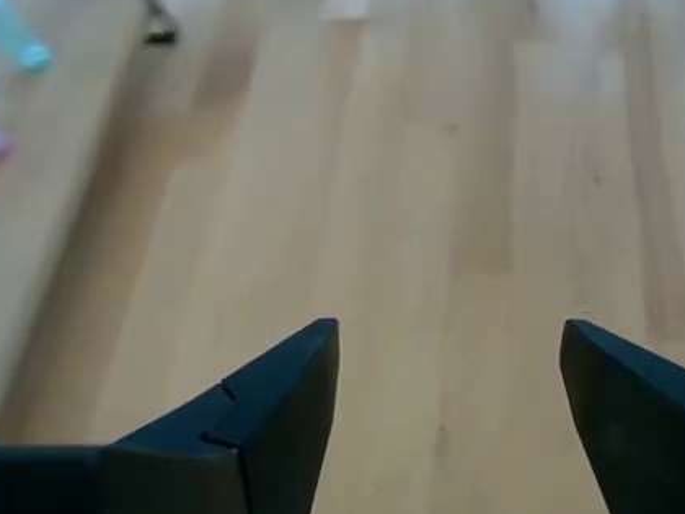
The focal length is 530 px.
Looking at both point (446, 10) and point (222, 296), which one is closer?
point (222, 296)

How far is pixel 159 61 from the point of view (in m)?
0.508

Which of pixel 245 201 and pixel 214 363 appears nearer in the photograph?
pixel 214 363

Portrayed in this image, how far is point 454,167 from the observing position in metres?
0.420

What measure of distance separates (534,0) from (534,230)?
24.5 centimetres

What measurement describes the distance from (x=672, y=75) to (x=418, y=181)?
24.7 cm

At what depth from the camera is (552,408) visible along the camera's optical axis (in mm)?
337

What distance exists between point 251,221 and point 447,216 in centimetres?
15.3

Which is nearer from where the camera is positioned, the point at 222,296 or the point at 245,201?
the point at 222,296

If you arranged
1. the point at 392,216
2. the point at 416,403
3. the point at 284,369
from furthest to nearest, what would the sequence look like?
1. the point at 392,216
2. the point at 416,403
3. the point at 284,369

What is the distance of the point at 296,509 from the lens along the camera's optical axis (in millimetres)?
83

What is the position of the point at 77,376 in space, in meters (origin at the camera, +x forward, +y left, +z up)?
(0.393, 0.186, -0.084)

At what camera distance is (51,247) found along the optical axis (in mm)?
388

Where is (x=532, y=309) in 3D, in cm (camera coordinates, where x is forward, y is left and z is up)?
(36.5, -13.6, -3.7)

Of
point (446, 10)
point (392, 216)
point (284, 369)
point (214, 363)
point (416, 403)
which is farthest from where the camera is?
point (446, 10)

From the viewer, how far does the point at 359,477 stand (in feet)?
1.111

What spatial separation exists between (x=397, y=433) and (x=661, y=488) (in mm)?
291

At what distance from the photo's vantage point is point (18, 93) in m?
0.447

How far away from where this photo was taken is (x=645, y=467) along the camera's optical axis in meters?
0.071

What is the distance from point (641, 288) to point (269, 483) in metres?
0.367

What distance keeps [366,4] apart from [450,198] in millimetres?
228

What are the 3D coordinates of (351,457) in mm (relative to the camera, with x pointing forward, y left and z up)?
(344, -6, -131)

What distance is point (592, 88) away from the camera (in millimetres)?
434
